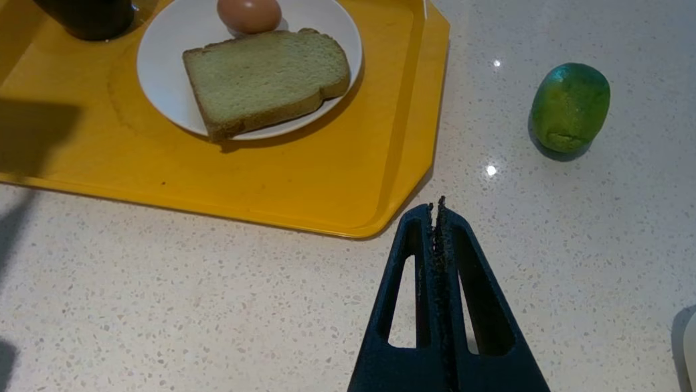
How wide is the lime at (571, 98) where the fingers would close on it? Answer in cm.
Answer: 5.6
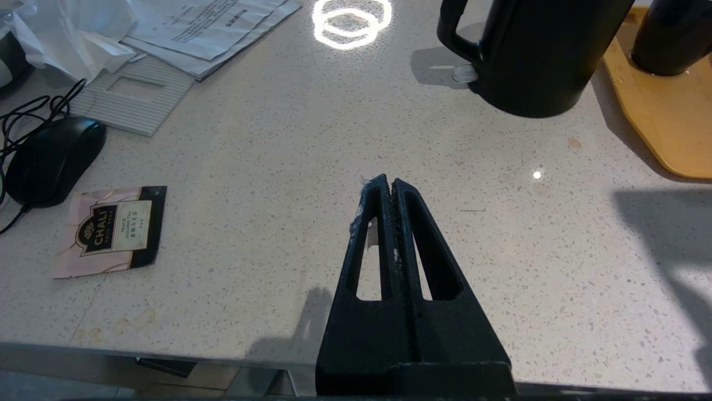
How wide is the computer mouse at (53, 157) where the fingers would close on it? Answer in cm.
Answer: 6.5
